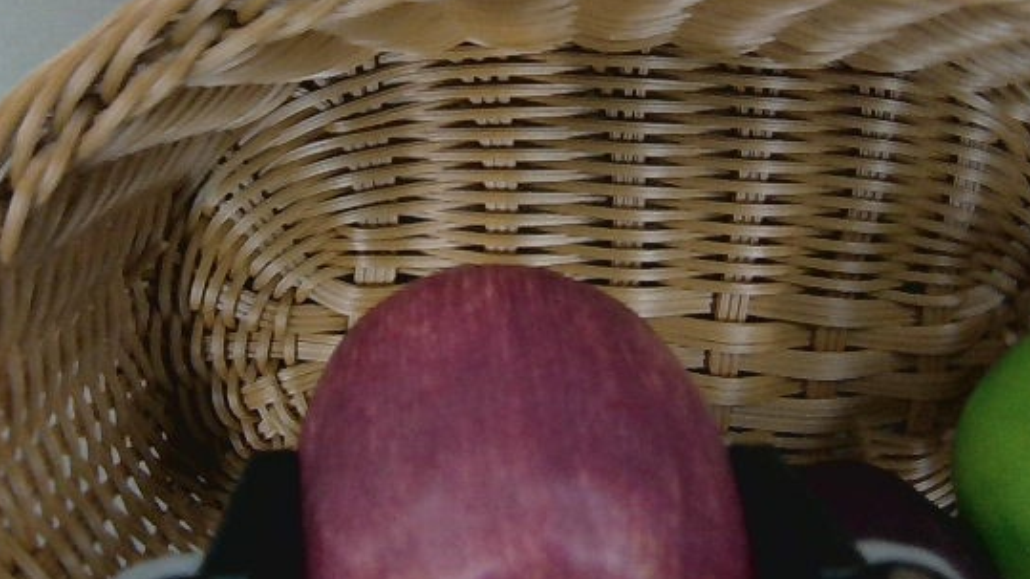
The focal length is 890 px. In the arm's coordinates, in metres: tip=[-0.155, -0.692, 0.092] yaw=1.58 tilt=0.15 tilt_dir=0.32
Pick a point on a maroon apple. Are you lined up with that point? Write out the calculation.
Maroon apple: at (513, 457)
Going straight down, the gripper lands at: (471, 295)
Offset right in the picture ≈ -0.003 m
Offset up in the picture ≈ 0.026 m, after correcting for the viewing angle (in raw pixels, the point is below the landing spot)
Picture right, in the arm's axes = (cos(yaw), sin(yaw)) = (cos(1.58), sin(1.58)) = (-0.009, 1.000)
Picture up, in the arm's axes = (-sin(yaw), cos(yaw)) = (-1.000, -0.009)
Move = offset right × picture right + offset up × picture up = -0.003 × (-0.009, 1.000) + 0.026 × (-1.000, -0.009) = (-0.026, -0.003) m
Target = tip + move = (-0.155, -0.692) + (-0.026, -0.003) = (-0.181, -0.695) m
Length of the move = √((-0.026)² + (-0.003)²) = 0.026 m
Lined up (within 0.02 m)? 0.026 ≥ 0.02, so no
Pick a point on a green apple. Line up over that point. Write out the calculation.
Green apple: at (1002, 444)
Going straight down, the gripper lands at: (471, 295)
Offset right in the picture ≈ 0.128 m
Offset up in the picture ≈ -0.029 m
Picture right, in the arm's axes = (cos(yaw), sin(yaw)) = (cos(1.58), sin(1.58)) = (-0.009, 1.000)
Picture up, in the arm's axes = (-sin(yaw), cos(yaw)) = (-1.000, -0.009)
Move = offset right × picture right + offset up × picture up = 0.128 × (-0.009, 1.000) + (-0.029) × (-1.000, -0.009) = (0.028, 0.128) m
Target = tip + move = (-0.155, -0.692) + (0.028, 0.128) = (-0.127, -0.564) m
Length of the move = √(0.028² + 0.128²) = 0.131 m
Lined up before moving (within 0.02 m)? 0.131 ≥ 0.02, so no
